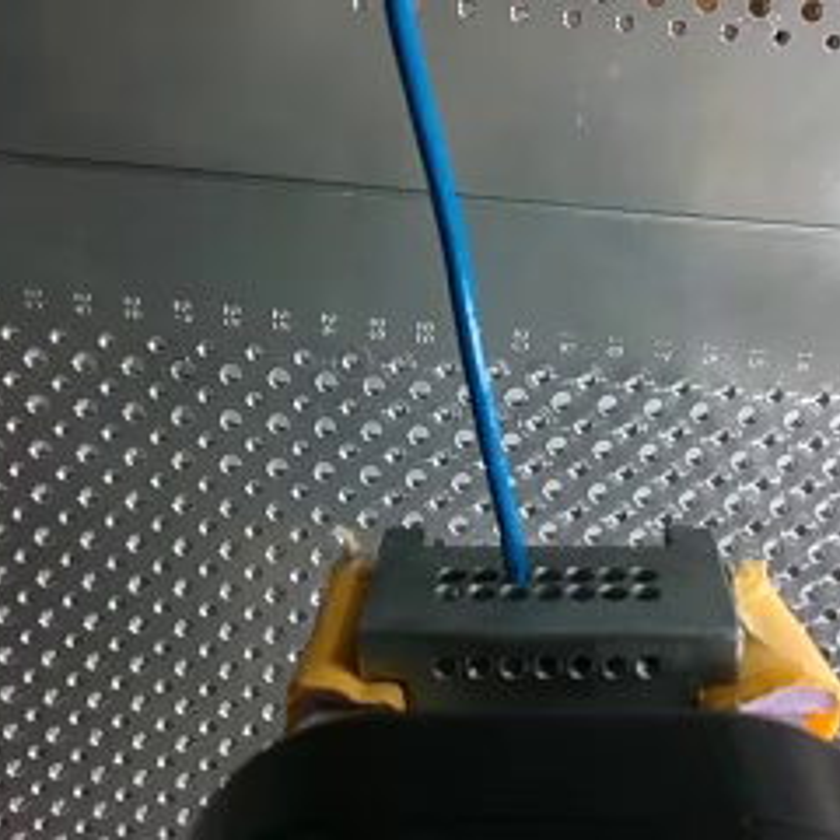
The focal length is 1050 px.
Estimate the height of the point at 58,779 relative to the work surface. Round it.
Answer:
0 centimeters
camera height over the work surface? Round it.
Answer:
43 centimeters
